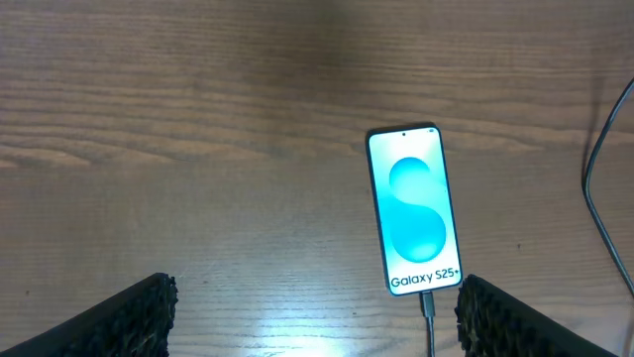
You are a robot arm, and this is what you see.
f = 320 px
Q: The phone @ [403, 148] — real length? (Unit: inches) Return JSON.
A: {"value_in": 6.3}
Q: Give me the range from the camera to the phone @ [403, 148]. (Unit: inches) Return JSON.
A: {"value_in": 12.3}
Q: Give me the width of the phone @ [403, 148], please. (Unit: inches) Return JSON.
A: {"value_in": 3.0}
